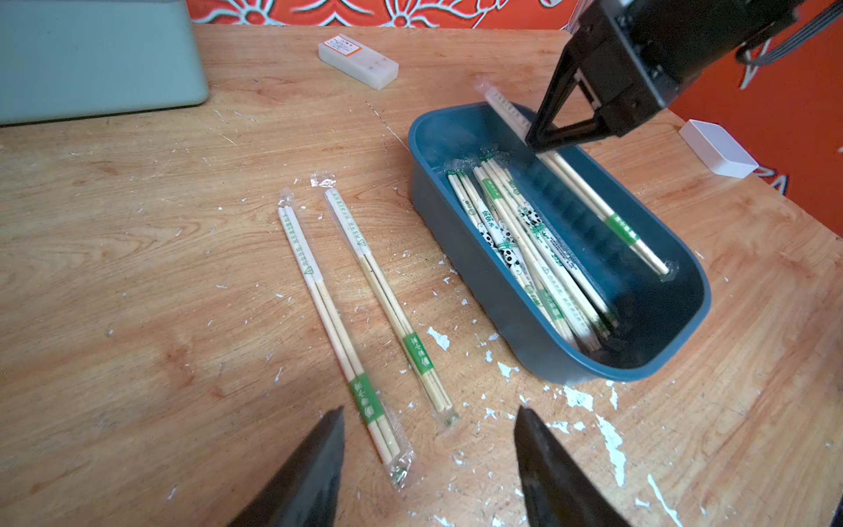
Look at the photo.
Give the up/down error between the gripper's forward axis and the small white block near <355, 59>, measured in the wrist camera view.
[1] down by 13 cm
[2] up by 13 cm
2
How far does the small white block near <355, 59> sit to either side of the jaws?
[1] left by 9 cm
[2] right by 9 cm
1
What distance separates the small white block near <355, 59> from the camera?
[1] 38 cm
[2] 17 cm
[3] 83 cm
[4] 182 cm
1
